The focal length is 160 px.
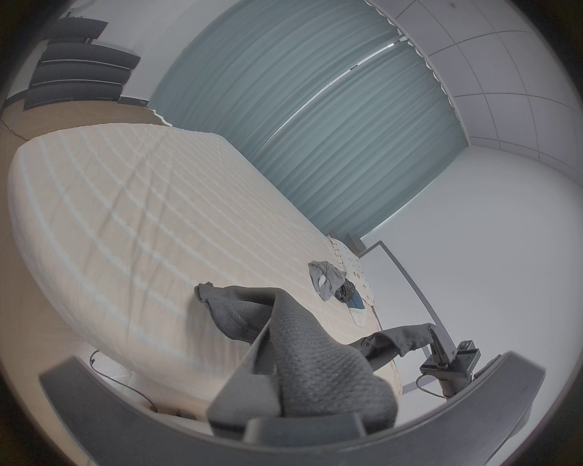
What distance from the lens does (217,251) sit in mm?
433

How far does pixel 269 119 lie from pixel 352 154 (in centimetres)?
95.0

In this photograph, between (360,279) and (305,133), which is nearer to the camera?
(360,279)

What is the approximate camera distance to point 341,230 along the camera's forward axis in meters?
2.007

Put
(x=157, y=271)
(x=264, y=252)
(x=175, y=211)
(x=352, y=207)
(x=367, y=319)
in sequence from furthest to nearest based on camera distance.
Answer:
(x=352, y=207)
(x=367, y=319)
(x=264, y=252)
(x=175, y=211)
(x=157, y=271)

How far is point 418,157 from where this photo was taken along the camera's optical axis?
148.3 centimetres

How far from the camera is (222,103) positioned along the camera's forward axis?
1.292m

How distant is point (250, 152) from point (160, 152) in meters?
1.240

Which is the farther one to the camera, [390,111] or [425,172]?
[425,172]

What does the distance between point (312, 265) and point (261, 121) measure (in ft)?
4.910

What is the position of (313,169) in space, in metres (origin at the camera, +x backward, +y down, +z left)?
(-1.649, -0.691, -0.255)

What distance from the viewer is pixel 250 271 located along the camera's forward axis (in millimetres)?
489

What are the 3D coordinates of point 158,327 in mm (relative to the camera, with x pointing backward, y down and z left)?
(-201, 169, 234)

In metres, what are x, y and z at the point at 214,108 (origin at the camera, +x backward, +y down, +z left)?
(-1.309, -1.333, 0.819)

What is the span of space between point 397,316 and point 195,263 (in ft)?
4.625

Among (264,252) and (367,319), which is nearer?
(264,252)

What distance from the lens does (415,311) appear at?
93.3cm

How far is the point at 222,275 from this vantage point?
395mm

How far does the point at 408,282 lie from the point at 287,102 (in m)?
2.050

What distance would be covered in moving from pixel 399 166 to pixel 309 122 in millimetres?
1169

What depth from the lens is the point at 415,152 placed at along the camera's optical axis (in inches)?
57.35

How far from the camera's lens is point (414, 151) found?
1457 mm

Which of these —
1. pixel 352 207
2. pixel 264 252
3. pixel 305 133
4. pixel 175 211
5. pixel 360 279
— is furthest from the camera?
pixel 352 207
